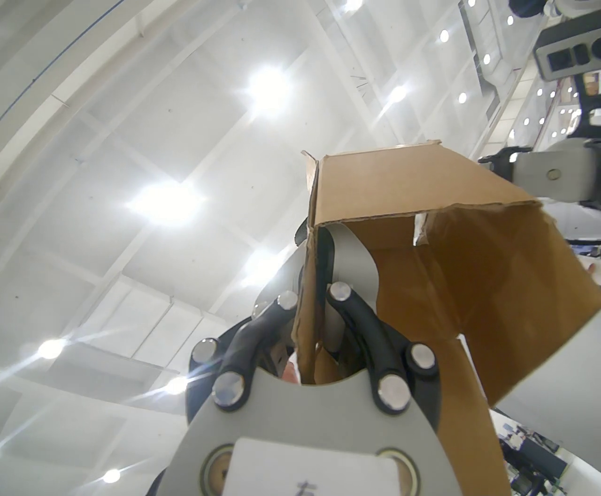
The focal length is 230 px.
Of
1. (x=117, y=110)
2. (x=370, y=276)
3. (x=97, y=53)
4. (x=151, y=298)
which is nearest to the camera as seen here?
(x=370, y=276)

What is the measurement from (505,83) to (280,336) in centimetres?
761.5

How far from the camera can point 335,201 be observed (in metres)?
0.108

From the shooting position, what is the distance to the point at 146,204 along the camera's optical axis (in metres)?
3.736

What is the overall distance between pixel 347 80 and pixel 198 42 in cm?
240.6

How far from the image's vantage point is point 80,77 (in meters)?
2.551

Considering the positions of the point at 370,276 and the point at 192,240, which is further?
the point at 192,240

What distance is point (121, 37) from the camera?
261.8 centimetres

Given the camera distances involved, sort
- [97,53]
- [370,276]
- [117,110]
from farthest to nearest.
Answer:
[117,110]
[97,53]
[370,276]

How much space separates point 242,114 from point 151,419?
288.16 inches

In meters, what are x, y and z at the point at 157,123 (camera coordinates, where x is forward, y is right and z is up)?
(3.360, -2.387, 1.780)

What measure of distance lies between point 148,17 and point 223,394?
4611mm

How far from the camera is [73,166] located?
9.970 feet

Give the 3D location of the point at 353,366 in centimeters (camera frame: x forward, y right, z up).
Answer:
(8.3, 1.6, -4.8)

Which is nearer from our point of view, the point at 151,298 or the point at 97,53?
the point at 97,53

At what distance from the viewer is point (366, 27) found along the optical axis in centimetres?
361.3

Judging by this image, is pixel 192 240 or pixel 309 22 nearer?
pixel 309 22

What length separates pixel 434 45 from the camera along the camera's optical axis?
410.4 cm

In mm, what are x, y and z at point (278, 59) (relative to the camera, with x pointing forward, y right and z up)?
(3449, -496, 2801)

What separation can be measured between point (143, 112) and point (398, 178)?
4.472m

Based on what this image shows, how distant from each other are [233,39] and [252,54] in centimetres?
33.0

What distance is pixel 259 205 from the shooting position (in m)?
4.167

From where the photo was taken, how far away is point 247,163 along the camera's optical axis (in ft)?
12.735
